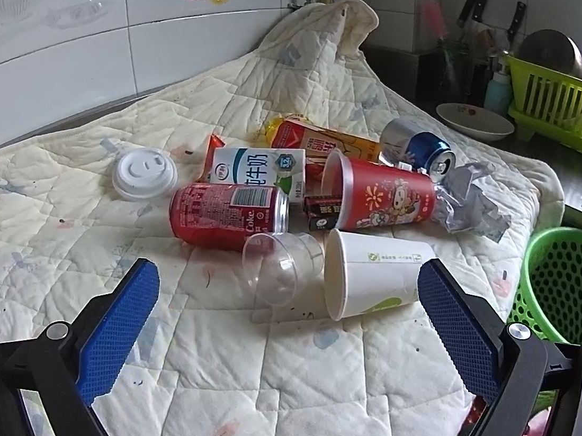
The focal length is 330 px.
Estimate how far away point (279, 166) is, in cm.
37.0
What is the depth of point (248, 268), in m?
0.285
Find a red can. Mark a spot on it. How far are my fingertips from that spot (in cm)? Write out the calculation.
Where the fingertips would meet: pixel (288, 255), depth ≈ 13.1 cm
Red can: pixel (216, 216), depth ≈ 29.5 cm
Ahead = object depth - fingertip depth = 29.5 - 13.1 = 16.4 cm
Right of the fingertips ≈ -6.6 cm
Down from the fingertips ≈ 0.8 cm
Straight-line distance = √(ahead² + right² + down²) = √(16.4² + (-6.6)² + 0.8²) = 17.7 cm
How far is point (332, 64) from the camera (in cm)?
58.5
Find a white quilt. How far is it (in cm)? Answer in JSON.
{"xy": [237, 405], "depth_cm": 18.5}
